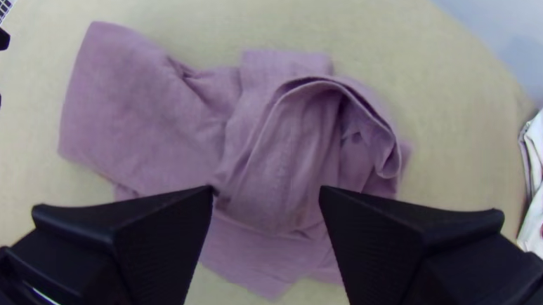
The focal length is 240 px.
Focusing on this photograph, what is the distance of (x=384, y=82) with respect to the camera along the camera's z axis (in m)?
0.197

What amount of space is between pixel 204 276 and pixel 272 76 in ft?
0.518

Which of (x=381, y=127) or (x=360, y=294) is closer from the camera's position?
(x=360, y=294)

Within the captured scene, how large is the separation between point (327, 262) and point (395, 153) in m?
0.090

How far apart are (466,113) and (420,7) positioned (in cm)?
14.1

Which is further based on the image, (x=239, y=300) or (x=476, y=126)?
(x=476, y=126)

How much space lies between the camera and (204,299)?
0.166 m

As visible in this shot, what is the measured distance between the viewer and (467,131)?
198 millimetres

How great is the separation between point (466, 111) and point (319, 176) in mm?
213

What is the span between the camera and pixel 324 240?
153 millimetres

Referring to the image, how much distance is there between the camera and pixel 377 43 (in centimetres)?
20.2

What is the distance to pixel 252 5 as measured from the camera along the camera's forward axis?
0.199 meters

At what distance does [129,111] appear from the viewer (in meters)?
0.137

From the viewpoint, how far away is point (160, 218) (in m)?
0.061

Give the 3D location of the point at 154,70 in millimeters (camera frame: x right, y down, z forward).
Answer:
(-72, -49, 130)

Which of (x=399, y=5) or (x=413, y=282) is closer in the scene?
(x=413, y=282)

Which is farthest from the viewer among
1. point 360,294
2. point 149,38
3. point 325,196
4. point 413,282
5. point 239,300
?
point 149,38

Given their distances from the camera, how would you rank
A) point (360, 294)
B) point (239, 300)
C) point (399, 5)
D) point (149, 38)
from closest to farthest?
point (360, 294)
point (239, 300)
point (149, 38)
point (399, 5)

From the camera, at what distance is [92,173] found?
17.1 centimetres

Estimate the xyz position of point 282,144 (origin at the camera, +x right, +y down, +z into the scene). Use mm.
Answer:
(5, -4, 115)

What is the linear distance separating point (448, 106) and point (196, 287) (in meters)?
0.292

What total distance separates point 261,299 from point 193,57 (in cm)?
21.0

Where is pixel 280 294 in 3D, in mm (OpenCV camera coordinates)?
(7, 116, 170)
